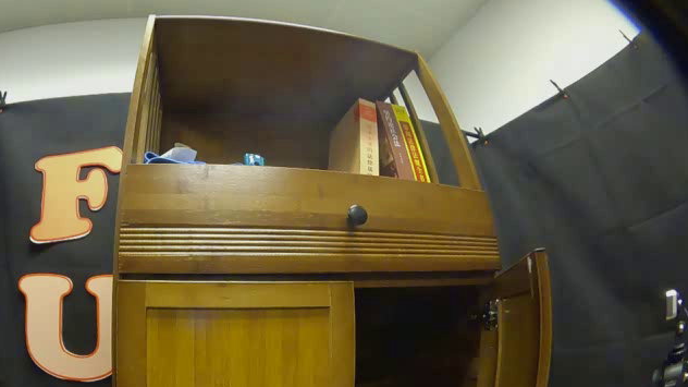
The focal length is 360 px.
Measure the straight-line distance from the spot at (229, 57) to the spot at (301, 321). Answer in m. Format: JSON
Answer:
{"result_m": 0.66}
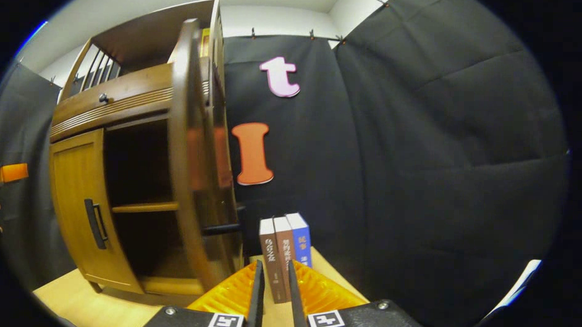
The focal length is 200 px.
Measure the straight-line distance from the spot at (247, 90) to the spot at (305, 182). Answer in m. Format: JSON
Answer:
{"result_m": 0.64}
